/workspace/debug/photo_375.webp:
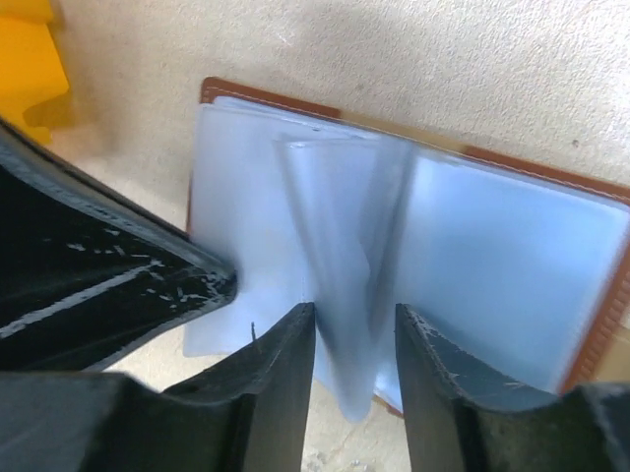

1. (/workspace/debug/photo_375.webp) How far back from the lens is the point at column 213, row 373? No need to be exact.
8 cm
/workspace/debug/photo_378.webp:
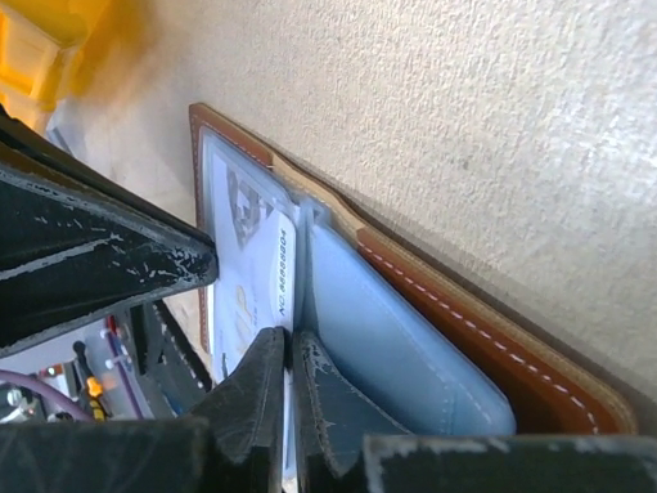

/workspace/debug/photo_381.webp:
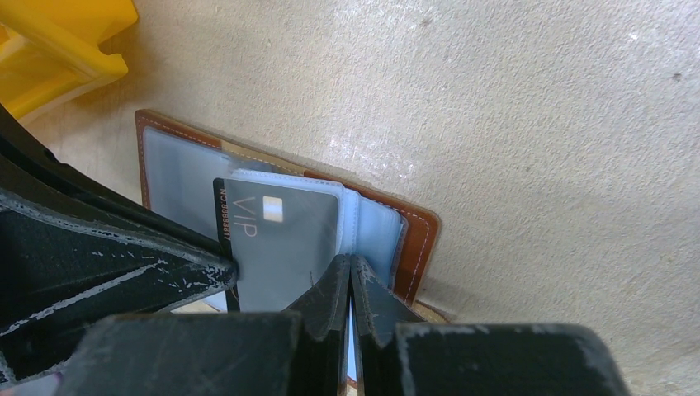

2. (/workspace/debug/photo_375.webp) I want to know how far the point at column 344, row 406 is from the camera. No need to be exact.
16 cm
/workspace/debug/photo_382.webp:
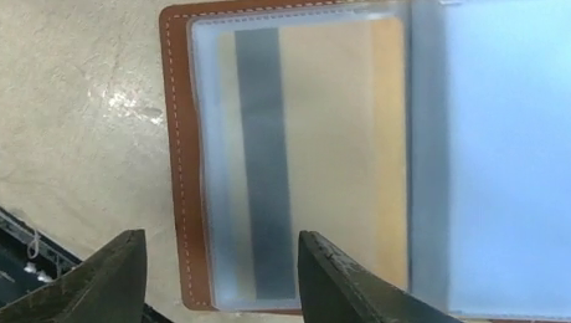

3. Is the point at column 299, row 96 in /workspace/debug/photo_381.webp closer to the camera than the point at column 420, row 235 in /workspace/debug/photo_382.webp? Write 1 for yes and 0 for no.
1
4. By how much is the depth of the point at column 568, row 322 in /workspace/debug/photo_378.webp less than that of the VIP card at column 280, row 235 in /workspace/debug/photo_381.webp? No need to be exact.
7 cm
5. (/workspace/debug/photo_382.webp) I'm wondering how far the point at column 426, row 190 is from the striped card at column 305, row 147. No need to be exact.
4 cm
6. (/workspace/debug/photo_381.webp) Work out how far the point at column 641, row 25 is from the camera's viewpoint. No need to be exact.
9 cm
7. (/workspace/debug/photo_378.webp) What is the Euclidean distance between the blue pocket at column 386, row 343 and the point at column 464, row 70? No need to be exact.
5 cm
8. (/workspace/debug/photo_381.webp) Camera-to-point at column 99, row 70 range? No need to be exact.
14 cm
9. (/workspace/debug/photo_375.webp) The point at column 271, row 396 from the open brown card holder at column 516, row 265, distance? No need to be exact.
9 cm
